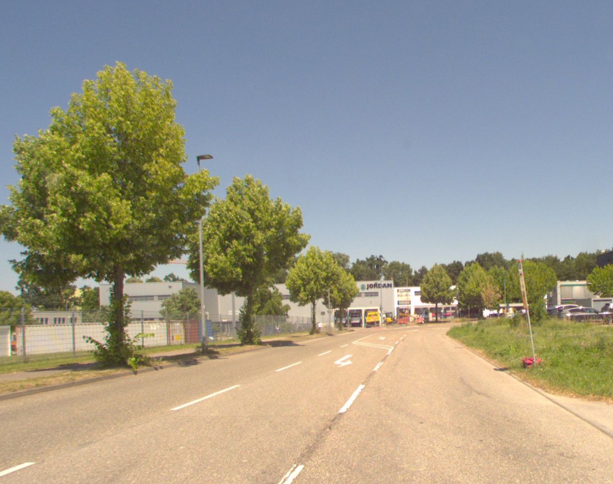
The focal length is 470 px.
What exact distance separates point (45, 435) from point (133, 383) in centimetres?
556

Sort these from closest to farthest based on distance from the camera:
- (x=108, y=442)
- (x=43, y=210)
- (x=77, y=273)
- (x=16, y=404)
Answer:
(x=108, y=442) → (x=16, y=404) → (x=43, y=210) → (x=77, y=273)

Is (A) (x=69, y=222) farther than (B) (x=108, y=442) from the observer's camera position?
Yes

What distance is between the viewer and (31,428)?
24.1 ft

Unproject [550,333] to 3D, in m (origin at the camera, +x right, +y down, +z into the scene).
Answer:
(12.22, 4.36, 21.08)

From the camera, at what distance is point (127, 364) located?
1420 centimetres

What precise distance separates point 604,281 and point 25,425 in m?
83.5

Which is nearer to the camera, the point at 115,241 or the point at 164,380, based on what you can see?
the point at 164,380

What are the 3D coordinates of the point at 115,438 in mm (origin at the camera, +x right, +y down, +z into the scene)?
(-2431, 2549, 6393)

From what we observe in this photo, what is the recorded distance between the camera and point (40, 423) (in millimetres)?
7606

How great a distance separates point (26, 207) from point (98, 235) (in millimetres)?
2986

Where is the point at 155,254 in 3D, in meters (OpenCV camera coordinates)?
(-4.66, 0.51, 16.61)

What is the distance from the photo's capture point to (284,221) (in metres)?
25.1

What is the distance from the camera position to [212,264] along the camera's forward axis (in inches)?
919

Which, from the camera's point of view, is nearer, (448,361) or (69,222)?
(69,222)

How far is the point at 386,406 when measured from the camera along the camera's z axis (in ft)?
25.0

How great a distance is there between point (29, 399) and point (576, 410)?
10.4 meters

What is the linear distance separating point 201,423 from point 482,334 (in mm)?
23904

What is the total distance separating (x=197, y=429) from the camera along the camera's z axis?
6679mm

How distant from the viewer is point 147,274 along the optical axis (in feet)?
53.2

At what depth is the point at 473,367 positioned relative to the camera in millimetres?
13135

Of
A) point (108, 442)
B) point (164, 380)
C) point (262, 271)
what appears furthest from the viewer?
point (262, 271)

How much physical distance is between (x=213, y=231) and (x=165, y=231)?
27.9ft
